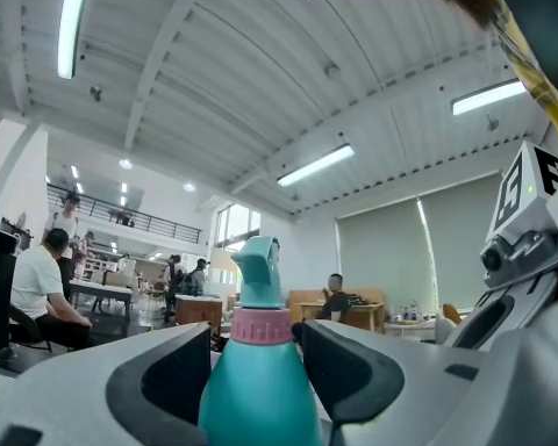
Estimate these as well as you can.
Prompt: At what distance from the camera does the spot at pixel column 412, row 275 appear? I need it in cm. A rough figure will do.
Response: About 270 cm.

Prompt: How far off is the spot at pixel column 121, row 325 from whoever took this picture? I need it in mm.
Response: About 1364 mm.

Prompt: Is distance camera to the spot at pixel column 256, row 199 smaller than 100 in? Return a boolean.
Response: False

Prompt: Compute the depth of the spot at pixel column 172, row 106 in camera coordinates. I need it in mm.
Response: About 1664 mm.

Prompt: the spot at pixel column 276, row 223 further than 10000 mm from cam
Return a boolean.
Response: False

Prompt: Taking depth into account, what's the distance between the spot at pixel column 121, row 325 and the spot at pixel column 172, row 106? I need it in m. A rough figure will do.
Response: About 2.74 m.

